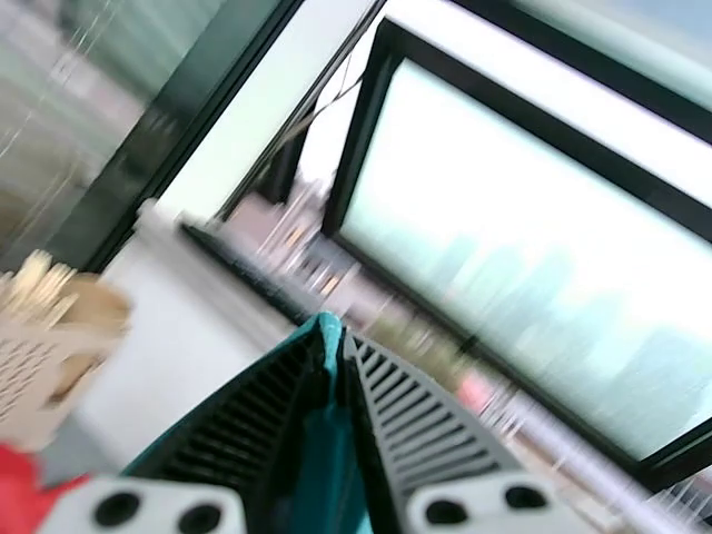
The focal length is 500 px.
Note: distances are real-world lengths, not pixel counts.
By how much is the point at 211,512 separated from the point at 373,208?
2.369 feet

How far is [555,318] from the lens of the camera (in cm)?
74.4

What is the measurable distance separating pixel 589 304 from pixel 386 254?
0.994ft

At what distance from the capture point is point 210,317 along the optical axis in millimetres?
594

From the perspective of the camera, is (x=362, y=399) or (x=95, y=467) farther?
(x=95, y=467)

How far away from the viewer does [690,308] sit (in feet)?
2.200

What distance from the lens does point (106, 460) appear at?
588 millimetres

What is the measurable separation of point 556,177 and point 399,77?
0.775 ft

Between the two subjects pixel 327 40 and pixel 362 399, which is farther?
pixel 327 40

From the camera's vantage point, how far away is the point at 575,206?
65.5 centimetres

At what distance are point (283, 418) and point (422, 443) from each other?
0.088 feet

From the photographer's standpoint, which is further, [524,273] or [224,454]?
[524,273]

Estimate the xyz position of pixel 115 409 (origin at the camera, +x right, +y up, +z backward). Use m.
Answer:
(-0.283, -0.179, -0.617)

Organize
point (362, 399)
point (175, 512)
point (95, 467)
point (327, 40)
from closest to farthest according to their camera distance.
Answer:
point (175, 512) < point (362, 399) < point (95, 467) < point (327, 40)

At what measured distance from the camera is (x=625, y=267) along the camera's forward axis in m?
0.677

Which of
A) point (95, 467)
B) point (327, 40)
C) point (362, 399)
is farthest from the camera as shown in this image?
point (327, 40)

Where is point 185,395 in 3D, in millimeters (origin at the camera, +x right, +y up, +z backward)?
(-192, -157, -599)

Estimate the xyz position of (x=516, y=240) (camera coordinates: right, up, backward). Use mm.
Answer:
(239, 31, -716)

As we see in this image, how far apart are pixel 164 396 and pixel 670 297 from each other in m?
0.661

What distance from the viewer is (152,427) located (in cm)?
60.7

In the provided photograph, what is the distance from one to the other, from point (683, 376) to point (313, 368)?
767 millimetres

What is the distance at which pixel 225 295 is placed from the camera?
57.3 cm

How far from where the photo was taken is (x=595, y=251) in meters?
0.681
